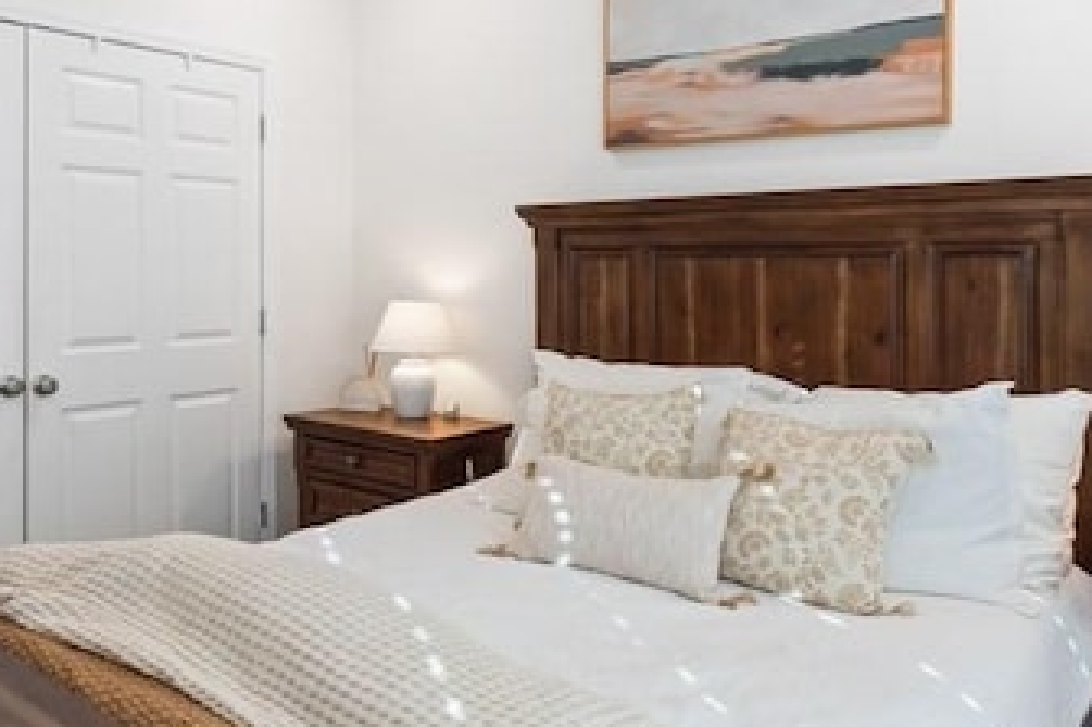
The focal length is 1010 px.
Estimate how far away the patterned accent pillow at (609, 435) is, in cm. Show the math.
Endpoints: (540, 421), (696, 432)
True size ≈ 38.8 cm
Size in the image = √((696 − 540)² + (432 − 421)²) = 156 px
Depth = focal length × true size ÷ size in the image = 1010 × 38.8 ÷ 156 = 251.2 cm
